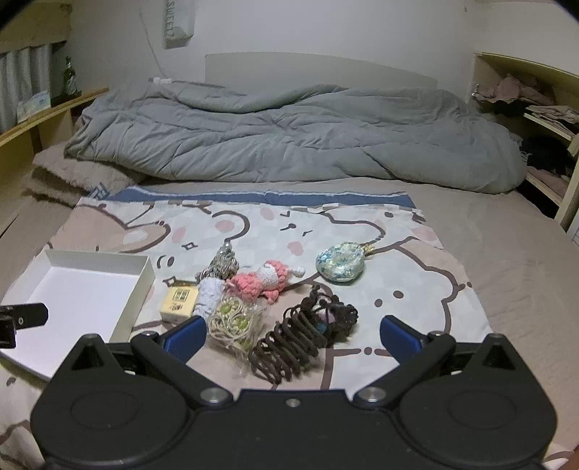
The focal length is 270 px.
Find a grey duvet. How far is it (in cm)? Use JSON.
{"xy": [177, 129], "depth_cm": 77.9}
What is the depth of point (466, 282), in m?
0.44
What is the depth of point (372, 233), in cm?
58.4
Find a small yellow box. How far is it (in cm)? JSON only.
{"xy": [177, 307], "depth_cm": 37.5}
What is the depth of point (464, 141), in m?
0.86
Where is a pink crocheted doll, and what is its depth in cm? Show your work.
Pixel: (268, 281)
Edge pixels: (239, 296), (301, 268)
Span in pixels = √((301 − 239)² + (296 − 268)²) = 68 px
Actual span ≈ 10.8 cm
Depth = focal length × actual span / span in pixels = 270 × 10.8 / 68 = 42.9 cm
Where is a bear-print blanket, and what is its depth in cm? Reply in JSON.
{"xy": [411, 280], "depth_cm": 47.2}
